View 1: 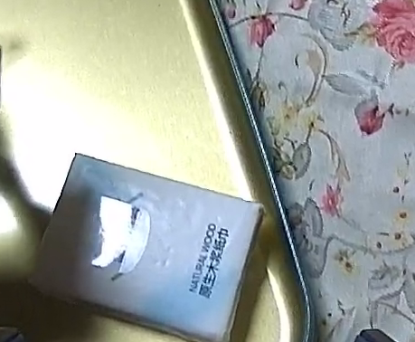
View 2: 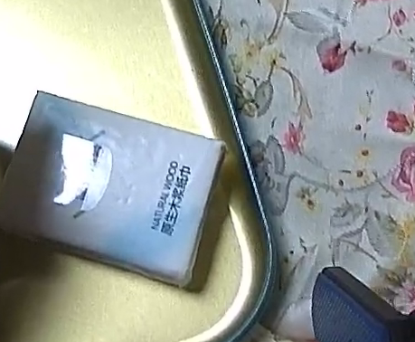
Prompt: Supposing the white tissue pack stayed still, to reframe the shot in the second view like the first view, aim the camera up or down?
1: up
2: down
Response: 1

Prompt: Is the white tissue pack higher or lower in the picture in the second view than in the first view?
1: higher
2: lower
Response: 1

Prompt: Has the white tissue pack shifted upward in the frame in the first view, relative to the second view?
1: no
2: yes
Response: 1

